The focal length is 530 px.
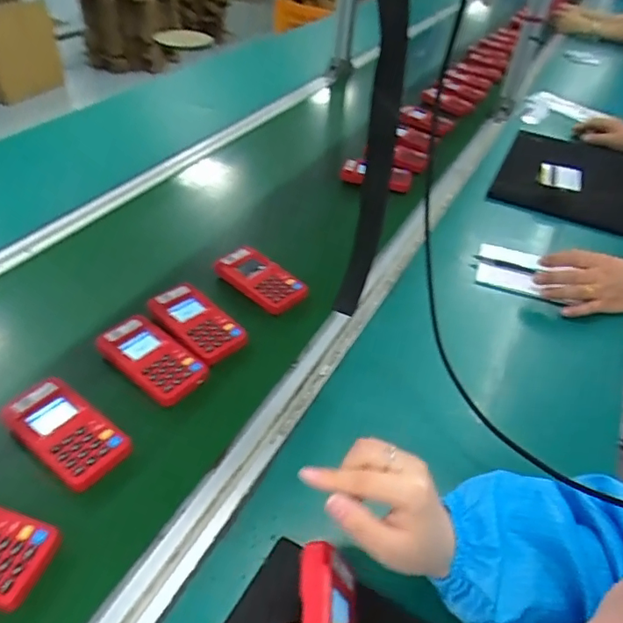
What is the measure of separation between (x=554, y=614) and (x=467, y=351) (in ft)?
1.341

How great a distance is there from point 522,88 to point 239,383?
96.0 cm

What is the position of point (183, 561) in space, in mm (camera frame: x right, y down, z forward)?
(-104, 203, 430)

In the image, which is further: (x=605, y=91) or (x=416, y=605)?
(x=605, y=91)

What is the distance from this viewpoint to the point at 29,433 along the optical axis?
49.4 centimetres

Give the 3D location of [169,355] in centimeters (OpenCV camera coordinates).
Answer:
(-15.5, 4.8, 57.9)

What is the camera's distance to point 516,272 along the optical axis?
0.735m

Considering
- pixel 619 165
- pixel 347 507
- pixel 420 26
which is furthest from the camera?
pixel 420 26

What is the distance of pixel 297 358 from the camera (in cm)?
62.1

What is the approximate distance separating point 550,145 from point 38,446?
40.48 inches

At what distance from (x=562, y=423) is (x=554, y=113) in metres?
0.750

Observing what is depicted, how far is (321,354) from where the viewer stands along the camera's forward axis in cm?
60.7

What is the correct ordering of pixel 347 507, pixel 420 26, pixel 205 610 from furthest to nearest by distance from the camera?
pixel 420 26
pixel 205 610
pixel 347 507

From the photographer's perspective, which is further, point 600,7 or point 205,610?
point 600,7

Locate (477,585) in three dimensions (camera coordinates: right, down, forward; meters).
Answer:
(0.115, 0.189, 0.365)

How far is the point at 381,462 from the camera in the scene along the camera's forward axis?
36.7cm

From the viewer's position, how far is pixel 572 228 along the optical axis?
84.2cm

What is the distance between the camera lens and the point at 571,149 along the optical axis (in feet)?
3.451

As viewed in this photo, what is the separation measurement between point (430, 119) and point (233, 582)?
0.987 meters

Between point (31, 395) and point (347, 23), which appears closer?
point (31, 395)

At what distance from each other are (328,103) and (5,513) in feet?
4.264

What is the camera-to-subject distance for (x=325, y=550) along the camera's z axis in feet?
1.228

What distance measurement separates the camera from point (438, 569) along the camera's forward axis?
371 millimetres
